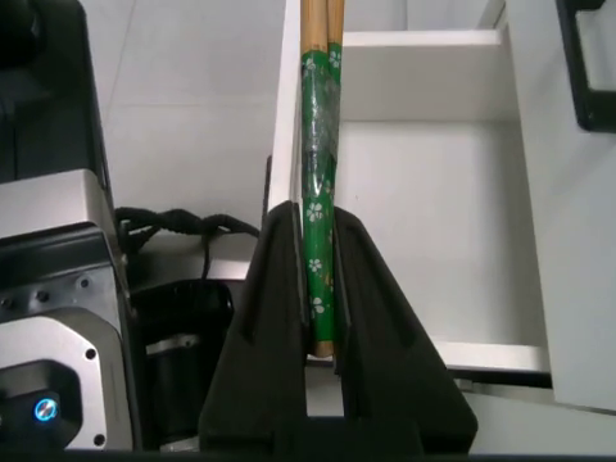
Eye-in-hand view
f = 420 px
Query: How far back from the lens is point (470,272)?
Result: 18 inches
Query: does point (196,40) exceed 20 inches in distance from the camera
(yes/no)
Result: yes
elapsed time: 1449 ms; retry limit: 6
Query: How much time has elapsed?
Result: The elapsed time is 1449 ms.
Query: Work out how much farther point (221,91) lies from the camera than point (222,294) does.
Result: 14 inches
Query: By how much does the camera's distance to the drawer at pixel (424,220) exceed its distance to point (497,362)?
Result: 6 inches
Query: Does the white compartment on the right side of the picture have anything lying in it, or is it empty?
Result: Empty
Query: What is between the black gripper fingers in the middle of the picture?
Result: A pair of chopsticks
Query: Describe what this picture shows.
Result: A black robot gripper holds a pair of wooden chopsticks with green floral patterned ends above an open, empty white drawer, with robot hardware and cables on the left.
